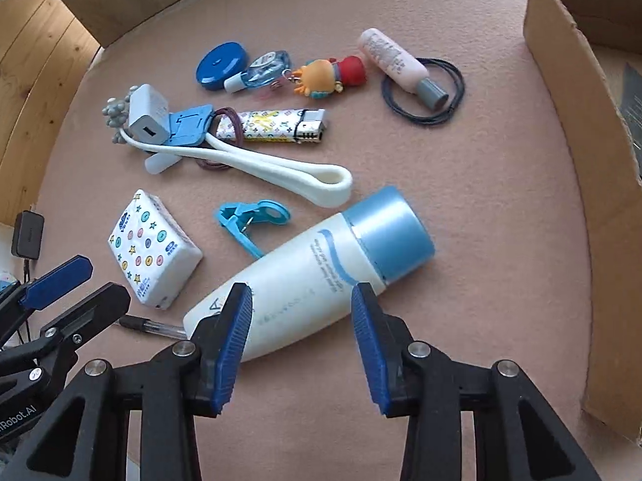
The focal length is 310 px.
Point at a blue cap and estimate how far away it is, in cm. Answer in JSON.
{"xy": [390, 234], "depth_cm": 13.0}
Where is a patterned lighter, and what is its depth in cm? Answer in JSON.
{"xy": [294, 125], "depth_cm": 18.7}
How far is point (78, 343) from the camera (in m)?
0.095
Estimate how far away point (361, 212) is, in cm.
13.9
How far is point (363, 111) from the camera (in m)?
0.183
